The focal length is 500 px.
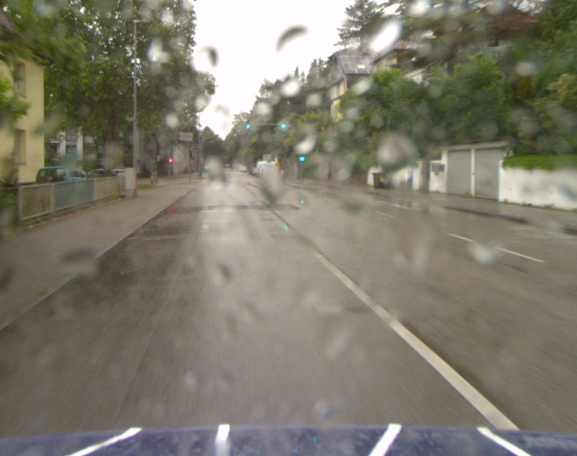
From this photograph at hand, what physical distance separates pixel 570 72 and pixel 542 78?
5.84 ft

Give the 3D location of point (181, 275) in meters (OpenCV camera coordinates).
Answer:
(-1.72, 0.73, 7.82)

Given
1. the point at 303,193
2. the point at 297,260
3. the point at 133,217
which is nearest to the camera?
the point at 297,260

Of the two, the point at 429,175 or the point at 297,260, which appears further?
the point at 429,175

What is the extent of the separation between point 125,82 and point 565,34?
89.1 feet

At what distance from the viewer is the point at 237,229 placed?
12133 millimetres

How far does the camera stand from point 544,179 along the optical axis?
1859 centimetres

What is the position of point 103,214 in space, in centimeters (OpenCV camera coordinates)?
(-605, -42, 1563)

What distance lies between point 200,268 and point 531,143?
15.6 meters

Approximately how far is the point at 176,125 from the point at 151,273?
222ft

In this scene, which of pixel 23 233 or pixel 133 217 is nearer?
pixel 23 233

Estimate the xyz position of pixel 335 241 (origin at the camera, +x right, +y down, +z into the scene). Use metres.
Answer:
(0.84, 0.23, 10.32)

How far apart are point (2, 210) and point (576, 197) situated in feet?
54.1

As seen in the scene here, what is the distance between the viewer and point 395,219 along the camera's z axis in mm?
13961

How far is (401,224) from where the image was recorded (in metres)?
13.1

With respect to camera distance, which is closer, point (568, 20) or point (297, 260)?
point (297, 260)

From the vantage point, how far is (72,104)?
1226 inches

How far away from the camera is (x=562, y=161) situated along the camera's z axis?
1719 cm

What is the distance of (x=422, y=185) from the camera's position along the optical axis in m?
29.2

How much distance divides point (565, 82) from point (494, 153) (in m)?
5.77

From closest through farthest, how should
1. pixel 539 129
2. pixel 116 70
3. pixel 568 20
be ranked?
pixel 539 129
pixel 116 70
pixel 568 20

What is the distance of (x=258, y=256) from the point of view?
8.97 meters

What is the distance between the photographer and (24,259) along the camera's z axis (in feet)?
27.9
